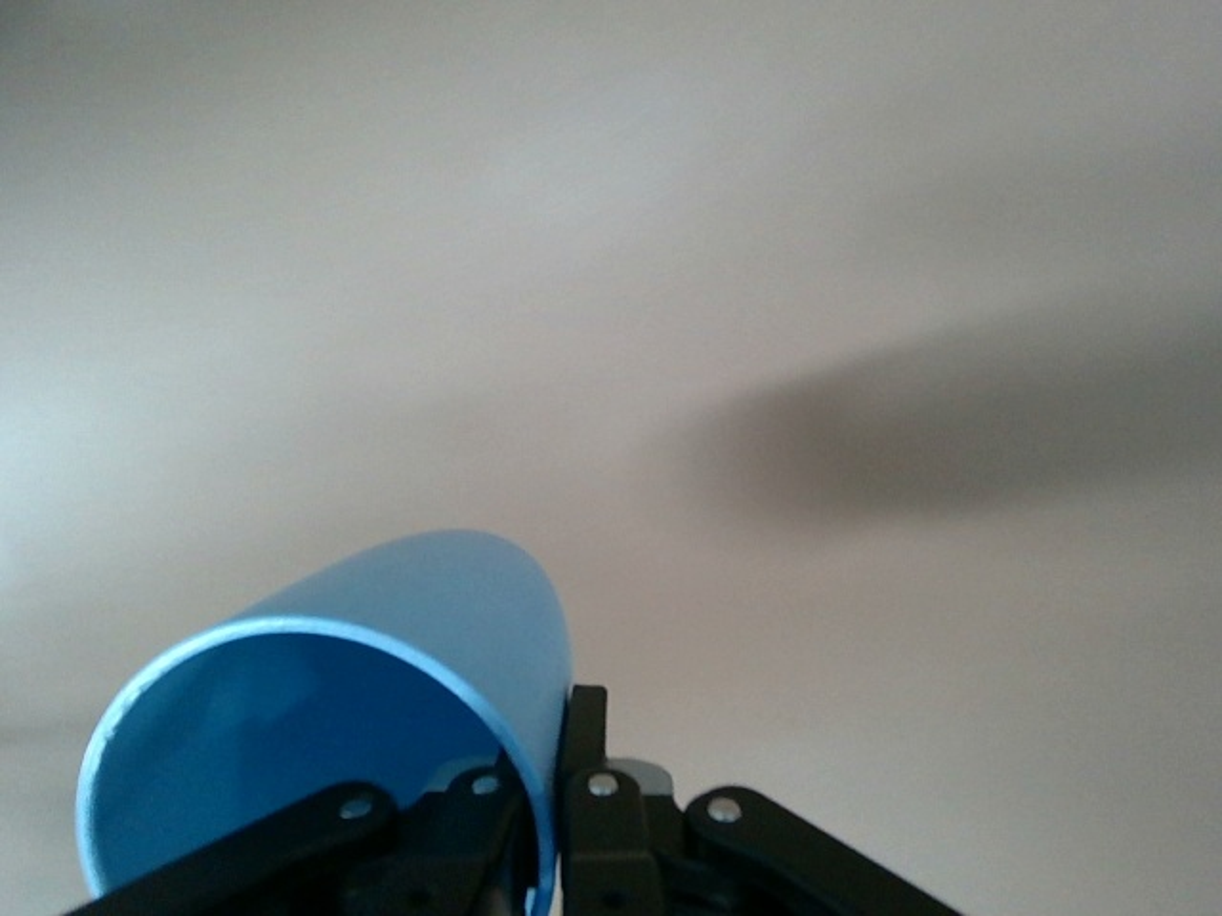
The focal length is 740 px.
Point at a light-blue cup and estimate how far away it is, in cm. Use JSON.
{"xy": [316, 714], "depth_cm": 17.0}
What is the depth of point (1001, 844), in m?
0.380
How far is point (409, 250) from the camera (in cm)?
36.7
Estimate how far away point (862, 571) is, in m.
0.350
